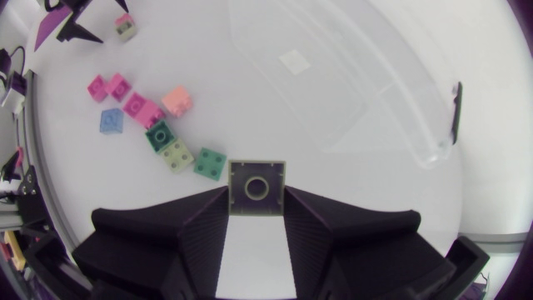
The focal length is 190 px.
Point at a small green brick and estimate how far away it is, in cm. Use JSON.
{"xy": [210, 161], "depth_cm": 21.2}
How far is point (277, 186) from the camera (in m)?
0.10
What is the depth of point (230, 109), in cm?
24.7
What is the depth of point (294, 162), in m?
0.25
